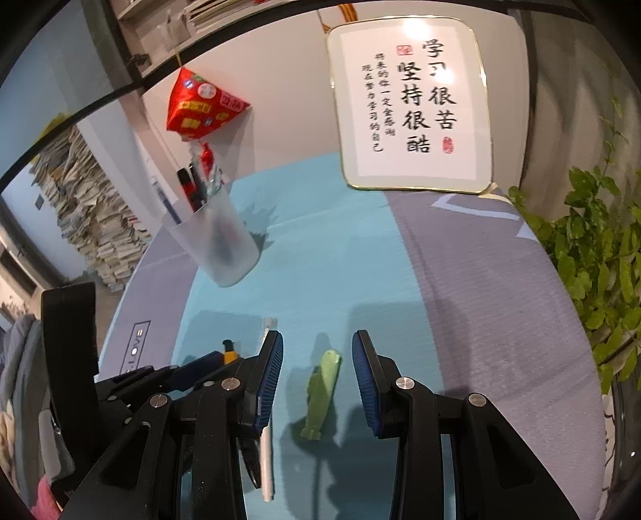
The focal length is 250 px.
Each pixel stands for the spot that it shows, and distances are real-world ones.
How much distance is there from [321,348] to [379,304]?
6.0cm

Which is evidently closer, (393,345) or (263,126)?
(393,345)

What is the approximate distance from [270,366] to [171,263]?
0.32 m

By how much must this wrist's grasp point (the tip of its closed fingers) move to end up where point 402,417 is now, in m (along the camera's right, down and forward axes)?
(0.026, 0.011, -0.062)

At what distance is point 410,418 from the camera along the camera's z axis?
0.201ft

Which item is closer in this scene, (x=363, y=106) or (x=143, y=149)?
(x=363, y=106)

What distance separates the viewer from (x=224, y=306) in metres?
0.24

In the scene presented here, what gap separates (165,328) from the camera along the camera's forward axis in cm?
24.9

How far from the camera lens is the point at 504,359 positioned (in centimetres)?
13.5

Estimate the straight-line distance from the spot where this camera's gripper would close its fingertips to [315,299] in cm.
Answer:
9.2

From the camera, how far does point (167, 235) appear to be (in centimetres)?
39.1

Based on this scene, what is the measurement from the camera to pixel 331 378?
163 mm

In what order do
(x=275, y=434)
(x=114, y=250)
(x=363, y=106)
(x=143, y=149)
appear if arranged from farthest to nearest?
(x=114, y=250), (x=143, y=149), (x=363, y=106), (x=275, y=434)

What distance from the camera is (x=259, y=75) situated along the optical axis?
431 mm

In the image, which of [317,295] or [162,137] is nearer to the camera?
[317,295]

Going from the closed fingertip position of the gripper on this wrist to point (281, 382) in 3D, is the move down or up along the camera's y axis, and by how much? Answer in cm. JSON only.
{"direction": "down", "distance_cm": 4.9}

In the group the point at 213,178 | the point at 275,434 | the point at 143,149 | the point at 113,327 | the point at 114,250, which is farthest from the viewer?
the point at 114,250

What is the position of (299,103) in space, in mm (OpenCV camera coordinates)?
(-46, -412, 494)

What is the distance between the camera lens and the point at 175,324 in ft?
0.81

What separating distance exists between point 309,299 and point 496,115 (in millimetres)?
709

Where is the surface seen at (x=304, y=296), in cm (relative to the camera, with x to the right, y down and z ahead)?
(-1.3, 2.1, 22.5)

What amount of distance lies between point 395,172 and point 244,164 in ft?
1.66

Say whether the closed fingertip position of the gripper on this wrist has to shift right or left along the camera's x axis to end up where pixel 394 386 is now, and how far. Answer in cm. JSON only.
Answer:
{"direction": "right", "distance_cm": 2.5}

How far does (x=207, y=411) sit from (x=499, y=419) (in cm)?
9.3

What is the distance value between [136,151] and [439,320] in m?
0.80

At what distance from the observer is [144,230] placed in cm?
87.1

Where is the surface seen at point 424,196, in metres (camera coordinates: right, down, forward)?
(0.126, -0.092, 0.265)
